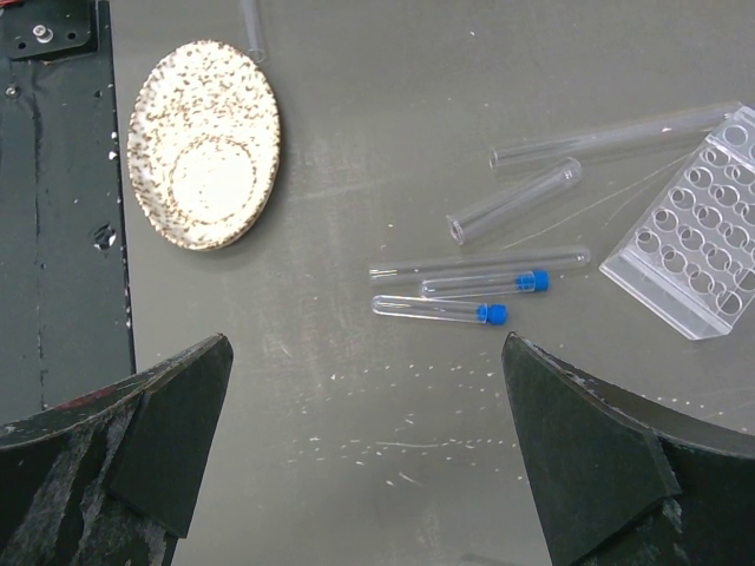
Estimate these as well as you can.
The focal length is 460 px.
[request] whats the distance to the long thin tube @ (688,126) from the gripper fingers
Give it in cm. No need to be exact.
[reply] ~32 cm
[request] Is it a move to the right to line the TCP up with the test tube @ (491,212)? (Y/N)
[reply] Y
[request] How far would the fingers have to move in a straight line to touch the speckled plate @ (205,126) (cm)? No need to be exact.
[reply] ~27 cm
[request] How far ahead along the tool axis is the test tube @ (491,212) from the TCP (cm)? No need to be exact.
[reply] ~17 cm
